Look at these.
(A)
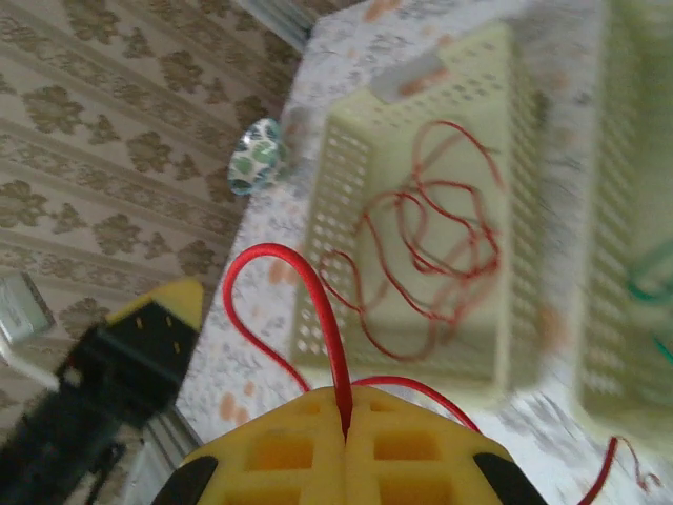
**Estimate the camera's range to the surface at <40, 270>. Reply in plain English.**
The camera is 23.0 in from the surface at <40, 270>.

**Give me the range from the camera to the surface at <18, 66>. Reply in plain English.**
20.8 in from the camera.

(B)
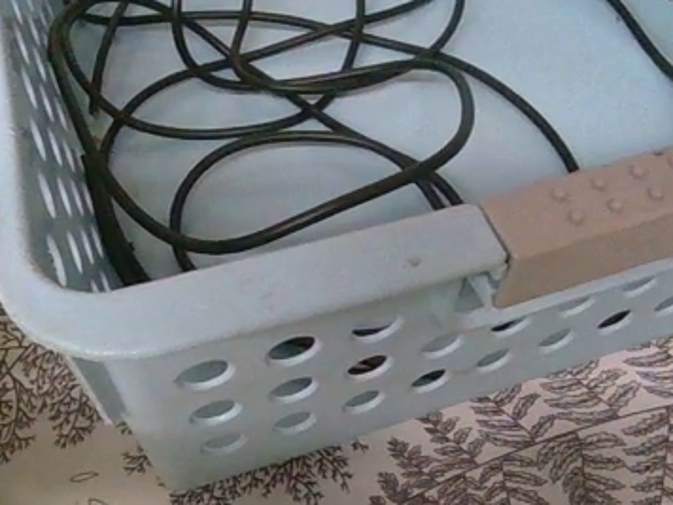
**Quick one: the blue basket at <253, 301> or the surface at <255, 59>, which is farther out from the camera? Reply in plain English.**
The surface at <255, 59> is further.

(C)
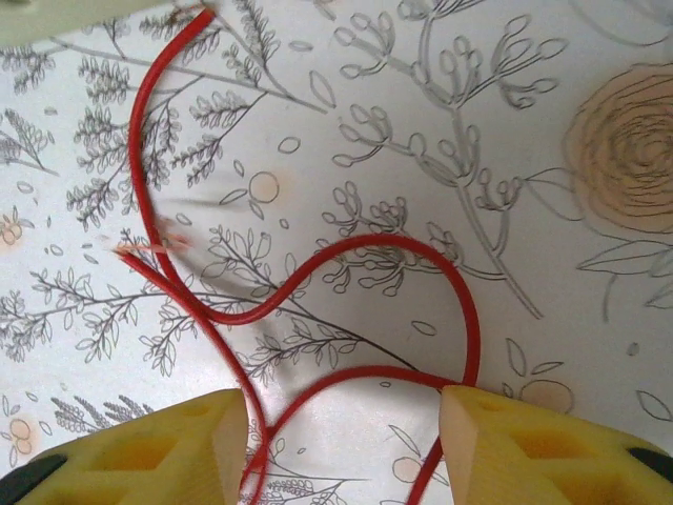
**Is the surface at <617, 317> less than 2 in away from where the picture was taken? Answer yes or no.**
No.

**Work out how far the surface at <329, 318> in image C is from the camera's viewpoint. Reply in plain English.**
The surface at <329, 318> in image C sits about 4.6 in away.

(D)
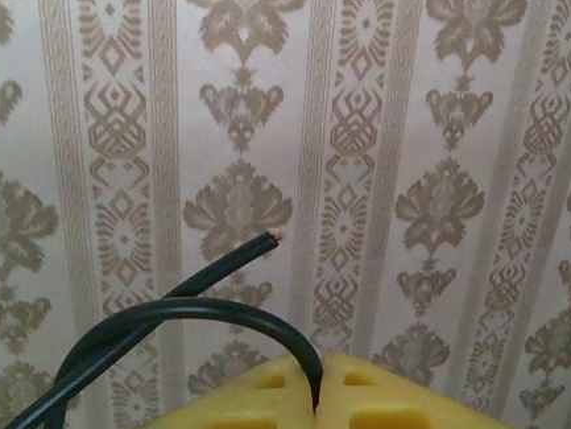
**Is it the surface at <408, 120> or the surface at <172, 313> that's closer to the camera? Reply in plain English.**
The surface at <172, 313>, I think.

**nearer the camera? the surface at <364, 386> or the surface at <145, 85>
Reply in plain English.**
The surface at <364, 386>.

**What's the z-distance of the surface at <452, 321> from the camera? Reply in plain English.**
It's roughly 16.1 in from the lens.

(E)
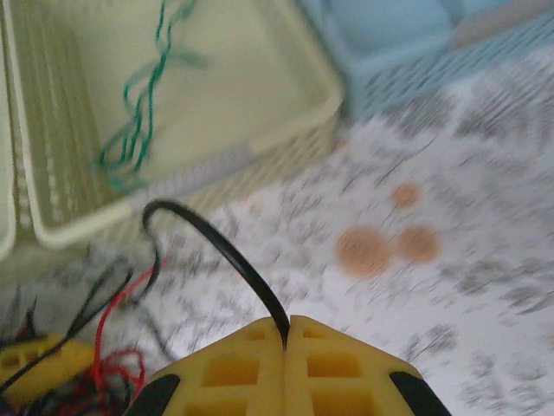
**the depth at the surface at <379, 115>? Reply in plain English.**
It's roughly 11.1 in from the lens.

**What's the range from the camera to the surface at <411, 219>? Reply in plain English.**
Looks like 9.9 in.

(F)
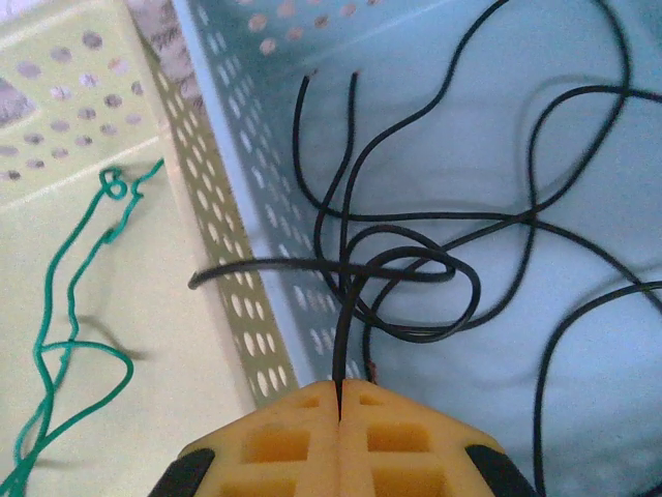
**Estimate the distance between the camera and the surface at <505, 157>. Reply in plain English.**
About 7.7 in from the camera.

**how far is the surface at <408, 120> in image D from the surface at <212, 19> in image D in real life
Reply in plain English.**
Just about 5.4 in.

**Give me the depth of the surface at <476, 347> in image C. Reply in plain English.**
Its depth is about 4.2 in.

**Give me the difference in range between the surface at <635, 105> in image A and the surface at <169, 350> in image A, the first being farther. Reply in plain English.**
1.7 in.

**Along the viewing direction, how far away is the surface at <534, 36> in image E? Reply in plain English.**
It's 9.8 in away.

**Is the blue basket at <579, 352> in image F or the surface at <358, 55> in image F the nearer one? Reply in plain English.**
Pretty sure it's the blue basket at <579, 352> in image F.

